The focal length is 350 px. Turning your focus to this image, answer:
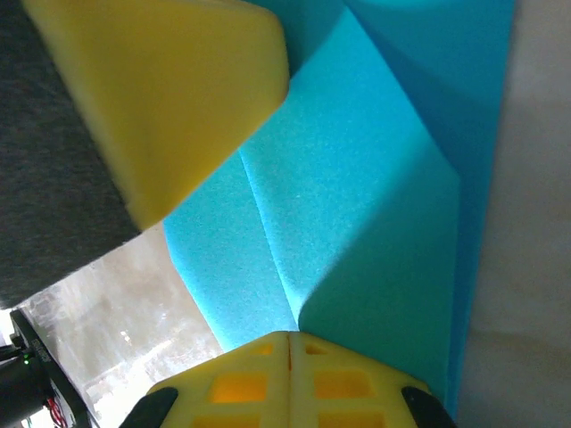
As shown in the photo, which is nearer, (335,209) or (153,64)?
(153,64)

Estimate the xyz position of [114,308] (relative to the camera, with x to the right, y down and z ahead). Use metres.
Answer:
(-0.092, 0.049, 0.188)

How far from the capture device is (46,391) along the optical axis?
357 millimetres

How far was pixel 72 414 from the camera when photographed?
31.9 cm

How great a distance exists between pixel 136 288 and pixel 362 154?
0.133 meters

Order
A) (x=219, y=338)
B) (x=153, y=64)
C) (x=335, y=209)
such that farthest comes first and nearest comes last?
(x=219, y=338), (x=335, y=209), (x=153, y=64)

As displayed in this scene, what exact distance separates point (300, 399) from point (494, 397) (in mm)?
35

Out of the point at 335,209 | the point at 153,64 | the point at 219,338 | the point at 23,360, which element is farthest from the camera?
the point at 23,360

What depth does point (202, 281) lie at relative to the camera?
11.5cm

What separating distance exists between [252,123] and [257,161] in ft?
0.056

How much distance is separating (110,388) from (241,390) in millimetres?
219

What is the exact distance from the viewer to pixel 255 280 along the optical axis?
0.315ft

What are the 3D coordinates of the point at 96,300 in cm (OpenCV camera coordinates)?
(-11.1, 4.9, 20.5)

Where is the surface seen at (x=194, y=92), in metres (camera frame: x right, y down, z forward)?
(-0.014, -0.019, 0.053)

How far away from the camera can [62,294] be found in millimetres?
260

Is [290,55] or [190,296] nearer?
[290,55]

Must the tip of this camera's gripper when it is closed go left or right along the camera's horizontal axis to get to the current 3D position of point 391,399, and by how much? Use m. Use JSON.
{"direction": "right", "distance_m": 0.018}

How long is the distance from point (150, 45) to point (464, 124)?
0.046 metres

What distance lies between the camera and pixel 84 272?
0.208 metres

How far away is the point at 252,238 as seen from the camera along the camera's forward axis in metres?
0.092

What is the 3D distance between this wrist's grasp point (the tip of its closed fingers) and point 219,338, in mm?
35

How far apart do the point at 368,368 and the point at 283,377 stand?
17 millimetres

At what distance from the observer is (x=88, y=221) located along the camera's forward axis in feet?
0.178

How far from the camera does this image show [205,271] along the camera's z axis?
11.2cm

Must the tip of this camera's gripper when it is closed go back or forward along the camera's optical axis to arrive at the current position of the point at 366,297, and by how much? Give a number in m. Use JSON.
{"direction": "back", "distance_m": 0.022}

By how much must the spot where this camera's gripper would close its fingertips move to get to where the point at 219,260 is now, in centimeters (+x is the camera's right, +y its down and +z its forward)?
(-2.0, -2.3, 1.1)
